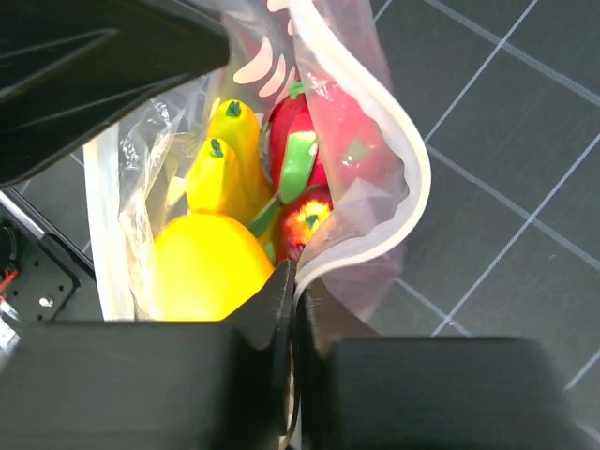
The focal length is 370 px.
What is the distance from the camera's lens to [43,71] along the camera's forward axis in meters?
0.082

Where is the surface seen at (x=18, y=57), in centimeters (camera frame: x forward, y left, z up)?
(7.8, 6.1, 3.6)

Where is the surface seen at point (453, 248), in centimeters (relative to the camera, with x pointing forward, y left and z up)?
(31.3, -13.0, -2.1)

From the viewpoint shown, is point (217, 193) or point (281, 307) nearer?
point (281, 307)

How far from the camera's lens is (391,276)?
0.313 metres

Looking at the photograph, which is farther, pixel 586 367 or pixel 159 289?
pixel 586 367

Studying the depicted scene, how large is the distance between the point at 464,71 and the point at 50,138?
1.053ft

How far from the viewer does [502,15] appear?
1.019ft

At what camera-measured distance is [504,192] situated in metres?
0.306

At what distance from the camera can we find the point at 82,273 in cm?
37.3

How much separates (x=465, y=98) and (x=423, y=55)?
5.4 centimetres

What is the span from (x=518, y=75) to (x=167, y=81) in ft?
1.018

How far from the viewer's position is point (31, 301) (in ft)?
1.247

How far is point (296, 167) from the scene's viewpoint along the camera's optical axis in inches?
7.40

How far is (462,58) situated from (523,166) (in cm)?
10.7

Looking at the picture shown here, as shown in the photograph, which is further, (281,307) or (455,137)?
(455,137)

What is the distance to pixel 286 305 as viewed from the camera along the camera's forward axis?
9.4cm
